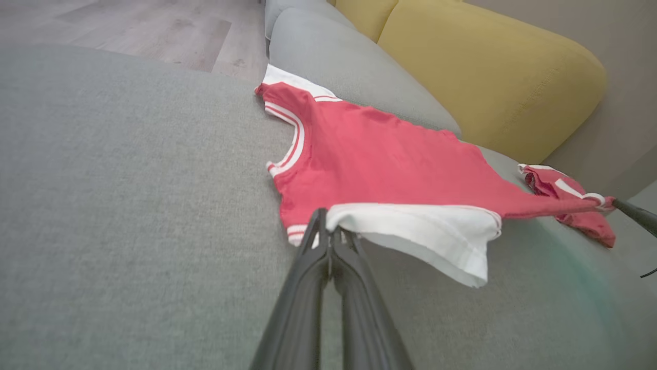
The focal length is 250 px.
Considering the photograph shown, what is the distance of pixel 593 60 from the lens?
0.650 m

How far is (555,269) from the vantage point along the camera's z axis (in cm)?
31.7

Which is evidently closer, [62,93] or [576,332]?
[62,93]

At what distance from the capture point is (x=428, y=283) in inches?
8.80

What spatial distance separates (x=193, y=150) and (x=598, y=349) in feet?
1.578

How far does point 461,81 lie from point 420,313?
949 mm

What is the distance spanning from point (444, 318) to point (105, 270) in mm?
245

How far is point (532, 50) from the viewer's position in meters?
0.690

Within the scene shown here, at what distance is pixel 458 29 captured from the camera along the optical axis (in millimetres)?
950

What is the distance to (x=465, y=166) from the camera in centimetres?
39.9

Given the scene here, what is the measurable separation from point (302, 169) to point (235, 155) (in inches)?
2.58

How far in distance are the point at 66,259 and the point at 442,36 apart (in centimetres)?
128.4

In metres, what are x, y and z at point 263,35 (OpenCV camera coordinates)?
(-0.519, -1.289, 1.983)

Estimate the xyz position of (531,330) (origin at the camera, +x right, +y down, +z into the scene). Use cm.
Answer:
(20.2, 13.4, 23.9)

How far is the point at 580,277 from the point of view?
0.334 meters

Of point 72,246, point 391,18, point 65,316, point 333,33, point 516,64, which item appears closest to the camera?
point 65,316

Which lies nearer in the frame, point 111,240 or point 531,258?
point 111,240

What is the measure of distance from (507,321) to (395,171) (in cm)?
19.1

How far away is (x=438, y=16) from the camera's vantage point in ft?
3.500

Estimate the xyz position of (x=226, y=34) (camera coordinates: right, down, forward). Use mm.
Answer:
(-696, -1106, 1682)

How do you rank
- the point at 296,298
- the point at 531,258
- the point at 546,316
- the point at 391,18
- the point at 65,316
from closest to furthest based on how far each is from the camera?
the point at 296,298 → the point at 65,316 → the point at 546,316 → the point at 531,258 → the point at 391,18

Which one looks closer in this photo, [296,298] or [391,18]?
[296,298]

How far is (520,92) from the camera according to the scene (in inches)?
27.71
